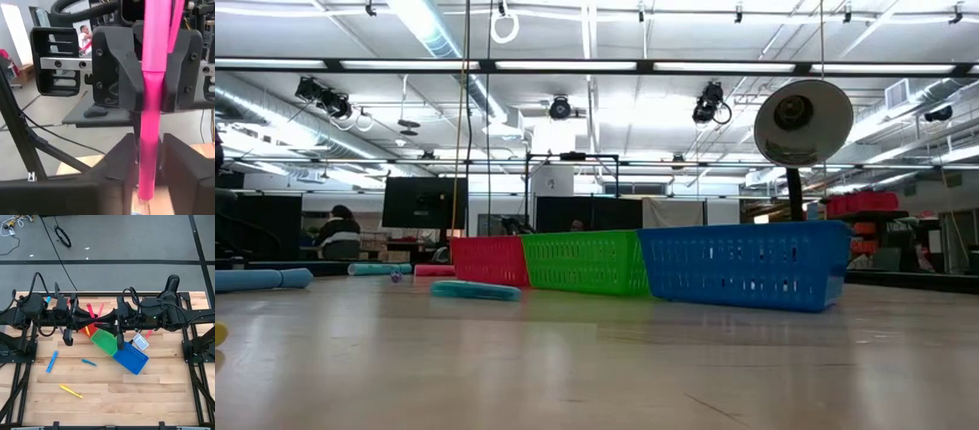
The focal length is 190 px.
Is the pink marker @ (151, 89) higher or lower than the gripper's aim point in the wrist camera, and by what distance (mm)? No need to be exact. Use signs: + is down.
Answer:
-31
